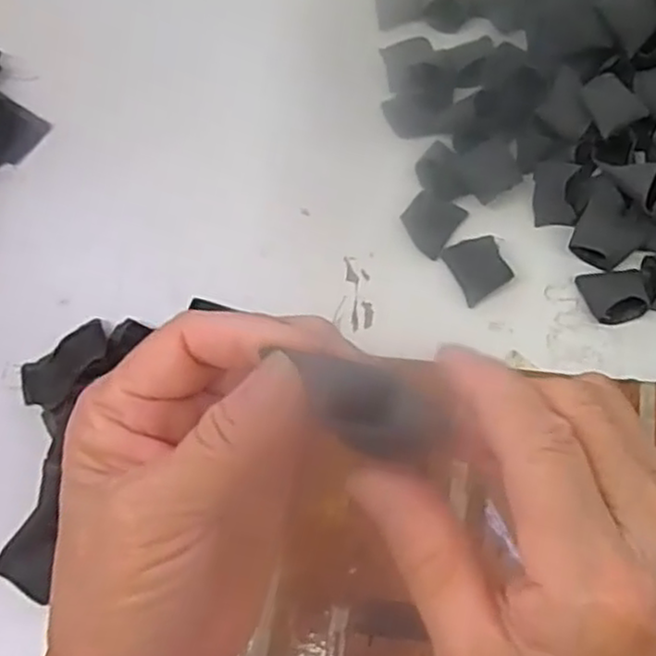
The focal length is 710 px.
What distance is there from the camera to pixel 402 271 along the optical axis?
18.25 inches

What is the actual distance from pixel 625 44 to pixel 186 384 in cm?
37.9

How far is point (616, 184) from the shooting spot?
434 mm

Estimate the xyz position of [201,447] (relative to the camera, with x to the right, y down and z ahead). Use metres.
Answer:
(-0.030, 0.030, 0.190)

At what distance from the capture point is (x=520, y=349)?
43.6 cm

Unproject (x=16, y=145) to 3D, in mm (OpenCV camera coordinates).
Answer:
(-208, -127, 527)

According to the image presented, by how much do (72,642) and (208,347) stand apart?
81 millimetres

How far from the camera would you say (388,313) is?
0.457 m

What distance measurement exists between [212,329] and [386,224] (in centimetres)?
29.1

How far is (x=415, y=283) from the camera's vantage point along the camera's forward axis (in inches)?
18.09

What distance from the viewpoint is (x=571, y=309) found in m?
0.440

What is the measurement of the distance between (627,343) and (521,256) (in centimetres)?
8.9

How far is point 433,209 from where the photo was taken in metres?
0.471

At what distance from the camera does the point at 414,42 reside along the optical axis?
50.4 centimetres

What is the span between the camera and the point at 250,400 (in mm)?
193

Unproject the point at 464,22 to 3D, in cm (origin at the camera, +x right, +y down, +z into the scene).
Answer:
(10.6, -23.0, 51.9)
